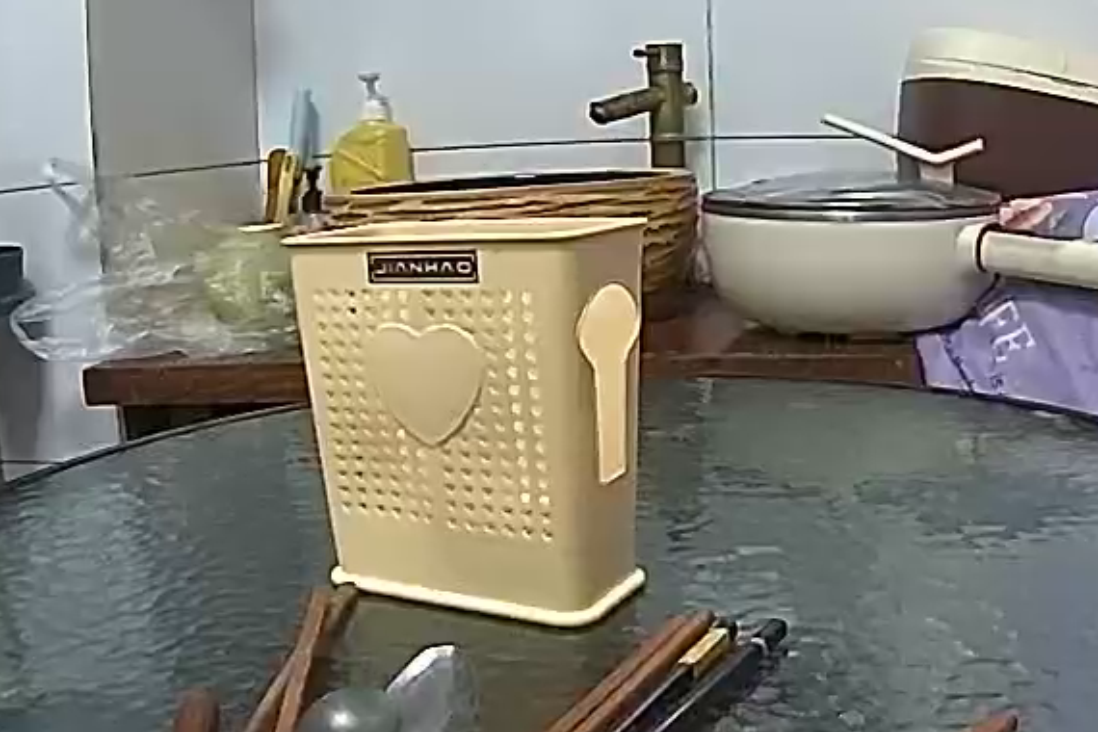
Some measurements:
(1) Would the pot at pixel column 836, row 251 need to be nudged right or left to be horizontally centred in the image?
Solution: left
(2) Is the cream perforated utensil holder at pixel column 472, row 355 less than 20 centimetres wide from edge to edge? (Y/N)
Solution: Y
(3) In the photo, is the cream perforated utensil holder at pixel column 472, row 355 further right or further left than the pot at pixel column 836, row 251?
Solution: left
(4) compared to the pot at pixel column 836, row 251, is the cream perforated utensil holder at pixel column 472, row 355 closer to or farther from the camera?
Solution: closer
